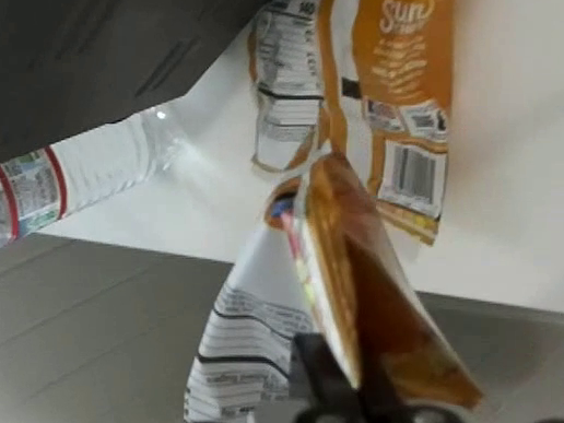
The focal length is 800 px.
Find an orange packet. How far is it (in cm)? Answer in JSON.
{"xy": [375, 322], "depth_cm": 15.6}
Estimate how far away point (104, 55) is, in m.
0.349
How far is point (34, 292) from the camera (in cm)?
106.8
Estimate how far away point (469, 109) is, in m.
0.374
